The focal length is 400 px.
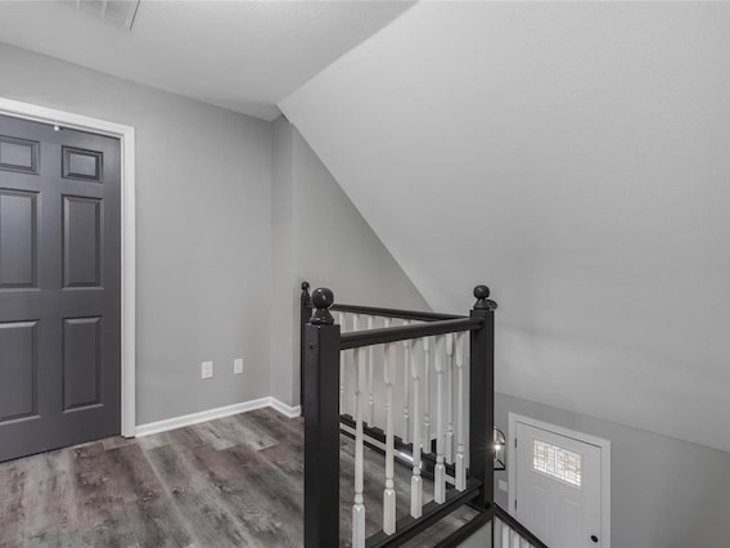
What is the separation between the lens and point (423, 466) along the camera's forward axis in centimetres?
212

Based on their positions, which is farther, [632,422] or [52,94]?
[632,422]

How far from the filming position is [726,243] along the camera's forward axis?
1.82 metres

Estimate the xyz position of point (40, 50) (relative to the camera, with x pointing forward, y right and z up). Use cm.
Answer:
(226, -192, 131)

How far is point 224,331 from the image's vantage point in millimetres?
3045

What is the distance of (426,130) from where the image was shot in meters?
2.31

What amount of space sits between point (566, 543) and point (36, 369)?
4.13 metres

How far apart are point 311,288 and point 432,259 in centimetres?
101

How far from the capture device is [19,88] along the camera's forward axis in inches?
87.8

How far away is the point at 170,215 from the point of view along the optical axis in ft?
9.11

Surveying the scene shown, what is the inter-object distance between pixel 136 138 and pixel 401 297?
2.61 meters

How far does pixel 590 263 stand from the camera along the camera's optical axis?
2.30m

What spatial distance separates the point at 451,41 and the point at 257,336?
2.47 meters

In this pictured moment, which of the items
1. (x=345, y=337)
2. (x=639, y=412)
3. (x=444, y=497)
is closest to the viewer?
(x=345, y=337)

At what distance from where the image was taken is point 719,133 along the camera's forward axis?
5.16 feet

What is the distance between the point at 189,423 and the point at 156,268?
3.81ft

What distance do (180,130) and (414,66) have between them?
1.78 metres

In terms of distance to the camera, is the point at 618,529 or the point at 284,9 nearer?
the point at 284,9

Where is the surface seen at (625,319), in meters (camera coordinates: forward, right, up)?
(2.41, 1.54, -0.27)

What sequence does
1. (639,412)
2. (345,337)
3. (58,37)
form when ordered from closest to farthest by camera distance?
(345,337) → (58,37) → (639,412)

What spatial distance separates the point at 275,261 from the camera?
3.28 m

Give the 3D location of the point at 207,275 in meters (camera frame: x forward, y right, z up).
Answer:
(2.96, -1.20, -0.01)
